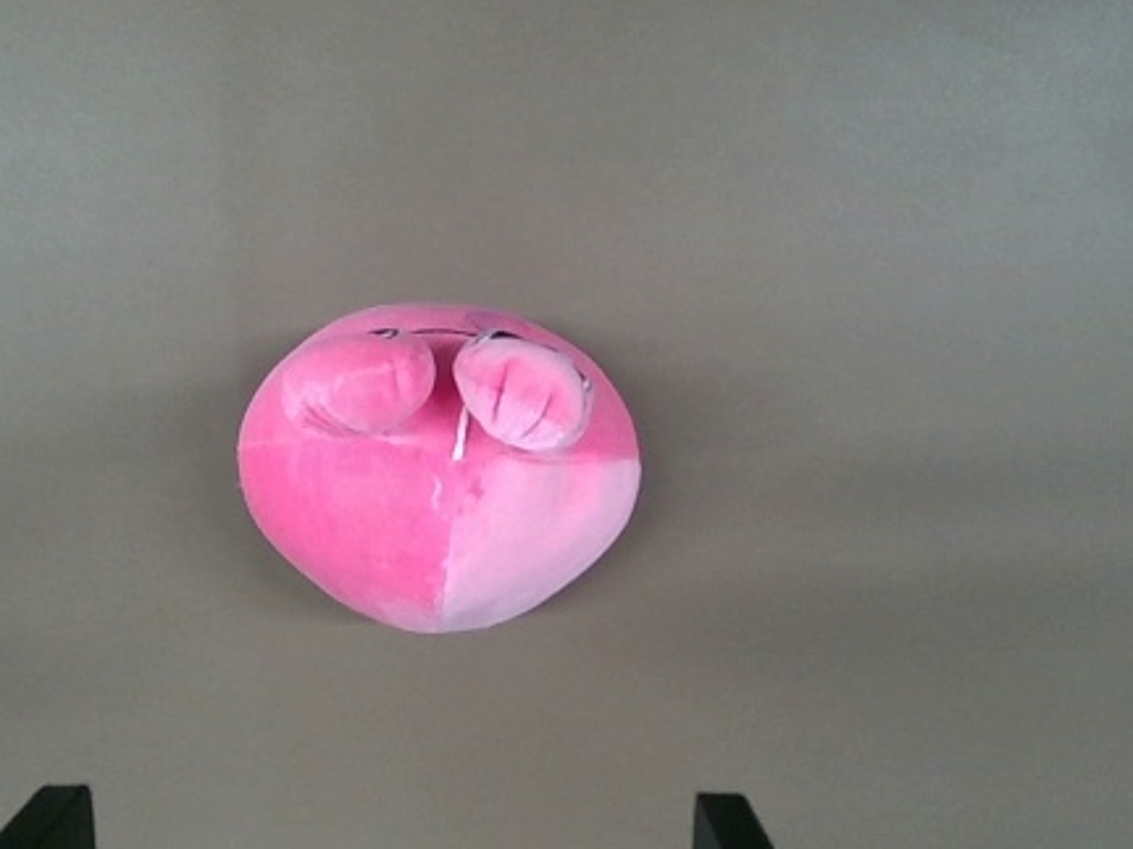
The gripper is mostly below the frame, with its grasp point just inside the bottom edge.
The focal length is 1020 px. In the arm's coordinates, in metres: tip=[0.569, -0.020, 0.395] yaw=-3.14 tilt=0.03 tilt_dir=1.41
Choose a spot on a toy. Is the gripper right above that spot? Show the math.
Toy: at (440, 456)
Going straight down, the gripper lands at: (442, 507)
Error right in the image ≈ -0.001 m
Error up in the image ≈ 0.021 m
Image right, in the arm's axes = (cos(yaw), sin(yaw)) = (cos(-3.14), sin(-3.14)) = (-1.000, -0.002)
Image up, in the arm's axes = (-sin(yaw), cos(yaw)) = (0.002, -1.000)
Move = error right × image right + error up × image up = -0.001 × (-1.000, -0.002) + 0.021 × (0.002, -1.000) = (0.001, -0.021) m
Target = tip + move = (0.569, -0.020) + (0.001, -0.021) = (0.570, -0.041) m
Length of the move = √(0.001² + (-0.021)²) = 0.021 m
Lined up (within 0.02 m)? 0.021 ≥ 0.02, so no
